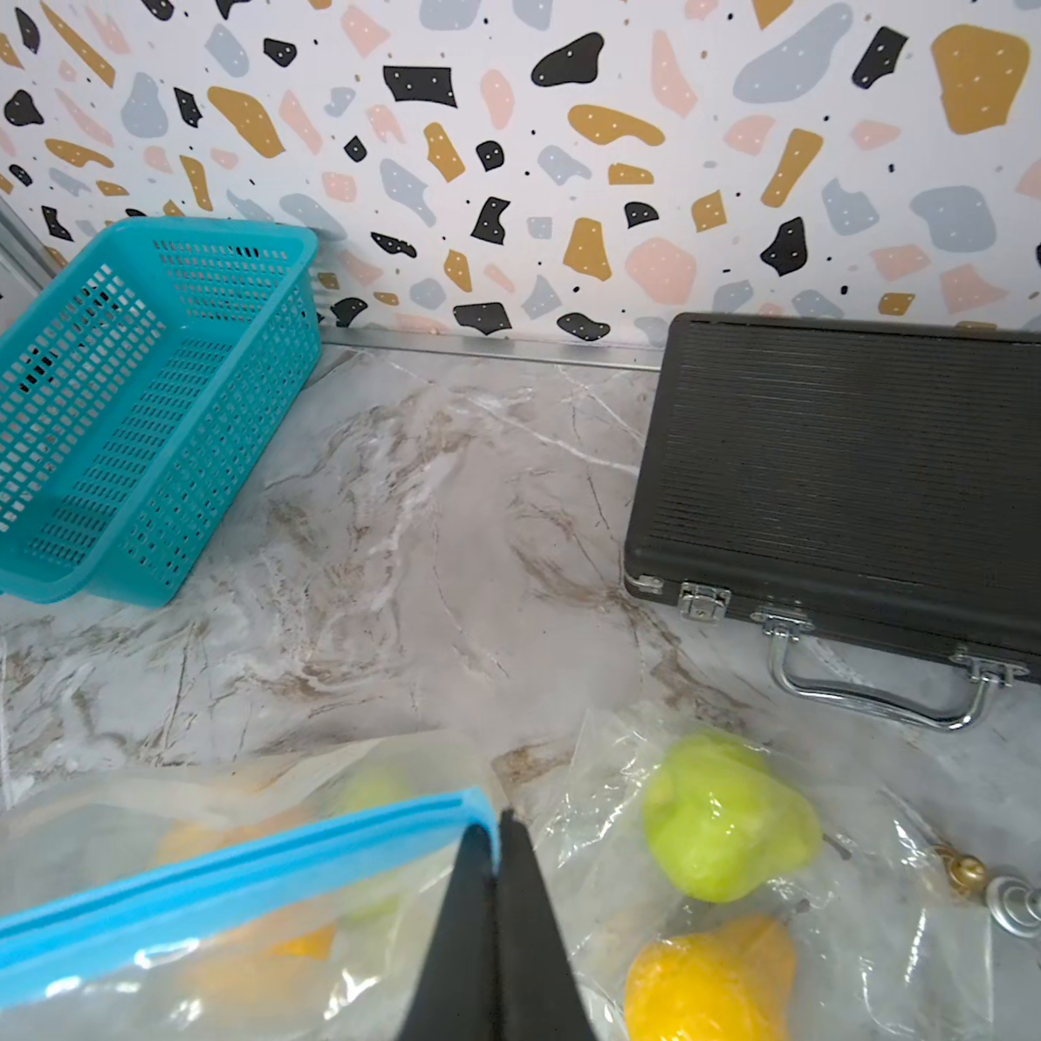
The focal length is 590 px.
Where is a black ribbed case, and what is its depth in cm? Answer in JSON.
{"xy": [954, 489], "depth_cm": 33.4}
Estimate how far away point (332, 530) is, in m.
0.480
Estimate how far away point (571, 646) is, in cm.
39.6
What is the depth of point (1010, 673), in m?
0.312
